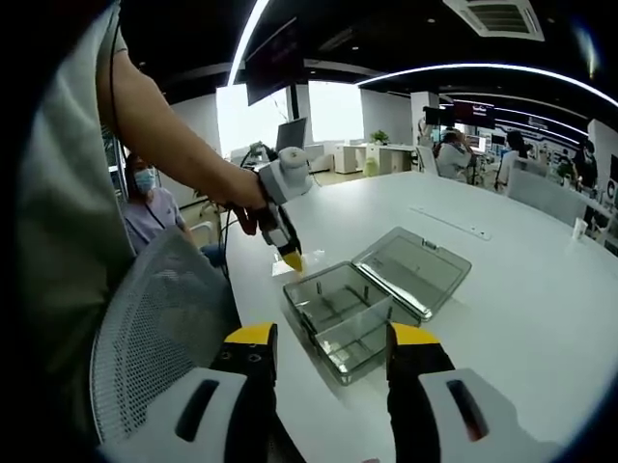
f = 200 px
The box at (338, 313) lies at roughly 28.9 cm from the camera.
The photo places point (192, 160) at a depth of 20.8 cm.
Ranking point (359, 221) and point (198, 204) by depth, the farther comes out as point (198, 204).
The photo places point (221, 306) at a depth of 30.8 cm.
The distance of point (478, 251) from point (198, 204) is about 457.0 cm.
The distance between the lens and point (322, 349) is 19.9 cm.
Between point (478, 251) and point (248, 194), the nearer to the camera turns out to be point (248, 194).
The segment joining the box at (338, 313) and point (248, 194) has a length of 21.9 cm.
